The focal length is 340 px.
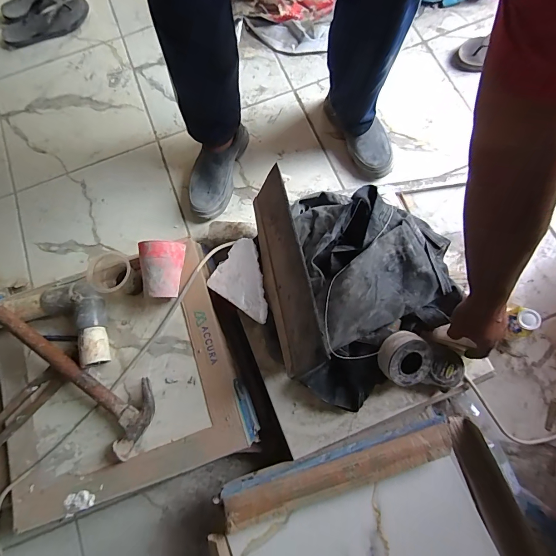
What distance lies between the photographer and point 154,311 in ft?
2.14

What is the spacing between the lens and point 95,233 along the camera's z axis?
0.88 metres

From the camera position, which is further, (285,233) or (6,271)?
(6,271)

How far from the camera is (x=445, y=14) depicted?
101.0cm

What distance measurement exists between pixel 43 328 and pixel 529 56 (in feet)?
2.57

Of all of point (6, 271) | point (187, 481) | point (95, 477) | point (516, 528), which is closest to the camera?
point (516, 528)

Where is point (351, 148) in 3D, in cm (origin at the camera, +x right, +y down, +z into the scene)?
(18.6, -32.8, 85.1)

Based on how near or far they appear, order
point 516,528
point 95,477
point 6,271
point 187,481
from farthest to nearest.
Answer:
1. point 6,271
2. point 187,481
3. point 95,477
4. point 516,528

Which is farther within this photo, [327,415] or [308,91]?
[308,91]

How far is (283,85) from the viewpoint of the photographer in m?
0.97

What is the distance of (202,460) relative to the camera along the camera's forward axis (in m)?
0.57

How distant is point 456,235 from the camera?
82.0cm

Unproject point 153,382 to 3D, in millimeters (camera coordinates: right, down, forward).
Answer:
(-221, 186, 619)

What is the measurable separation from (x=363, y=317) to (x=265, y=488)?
0.33 m

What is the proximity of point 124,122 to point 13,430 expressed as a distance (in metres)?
0.78

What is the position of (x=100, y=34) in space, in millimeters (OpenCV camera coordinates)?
(-543, -751, 1059)

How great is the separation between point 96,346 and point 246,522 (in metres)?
0.38

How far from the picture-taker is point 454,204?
33.13 inches

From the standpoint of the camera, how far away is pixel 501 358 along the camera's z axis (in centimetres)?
73.1

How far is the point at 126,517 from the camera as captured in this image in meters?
0.71

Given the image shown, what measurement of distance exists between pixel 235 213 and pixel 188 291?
0.29 metres

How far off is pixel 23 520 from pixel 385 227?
30.32 inches

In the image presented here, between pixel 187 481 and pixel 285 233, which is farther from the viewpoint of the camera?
pixel 187 481
